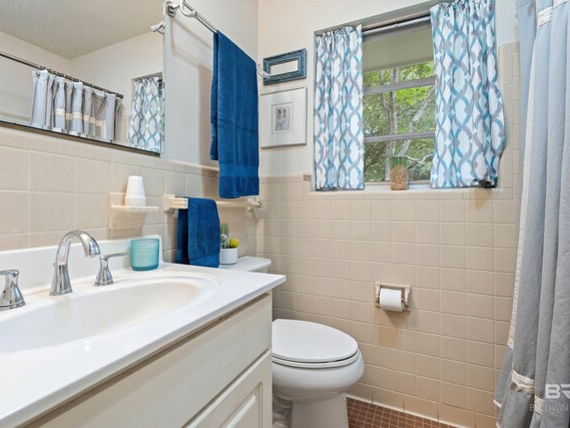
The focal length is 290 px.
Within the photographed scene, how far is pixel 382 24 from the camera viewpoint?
1536 millimetres

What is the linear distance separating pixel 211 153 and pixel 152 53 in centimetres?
43

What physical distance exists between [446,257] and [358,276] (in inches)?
16.7

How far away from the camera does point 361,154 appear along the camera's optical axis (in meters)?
1.52

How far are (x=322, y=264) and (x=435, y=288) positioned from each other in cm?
56

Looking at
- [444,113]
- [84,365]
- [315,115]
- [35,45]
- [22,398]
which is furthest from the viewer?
[315,115]

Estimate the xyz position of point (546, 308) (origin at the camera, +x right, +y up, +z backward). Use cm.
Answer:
(82, -30, -89)

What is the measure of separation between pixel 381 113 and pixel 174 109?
1.10 metres

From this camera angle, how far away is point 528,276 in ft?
3.19

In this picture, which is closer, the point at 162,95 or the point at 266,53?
the point at 162,95

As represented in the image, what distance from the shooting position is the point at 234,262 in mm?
1427

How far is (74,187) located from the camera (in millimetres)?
843

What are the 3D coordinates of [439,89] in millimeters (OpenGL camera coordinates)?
(734, 590, -1355)

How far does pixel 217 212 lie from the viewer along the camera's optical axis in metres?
1.34

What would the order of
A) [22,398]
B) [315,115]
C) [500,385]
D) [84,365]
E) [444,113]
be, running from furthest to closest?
[315,115]
[444,113]
[500,385]
[84,365]
[22,398]

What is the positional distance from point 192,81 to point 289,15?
2.64 ft

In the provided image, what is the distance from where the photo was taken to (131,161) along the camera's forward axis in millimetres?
1014

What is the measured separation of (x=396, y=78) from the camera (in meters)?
1.60

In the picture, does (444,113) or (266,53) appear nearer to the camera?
(444,113)

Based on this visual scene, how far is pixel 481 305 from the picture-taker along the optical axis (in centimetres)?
125

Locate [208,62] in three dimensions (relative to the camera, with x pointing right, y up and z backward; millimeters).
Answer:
(-371, 738, -1419)

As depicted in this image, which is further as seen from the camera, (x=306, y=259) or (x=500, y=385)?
(x=306, y=259)

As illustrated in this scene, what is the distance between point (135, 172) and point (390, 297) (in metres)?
1.21
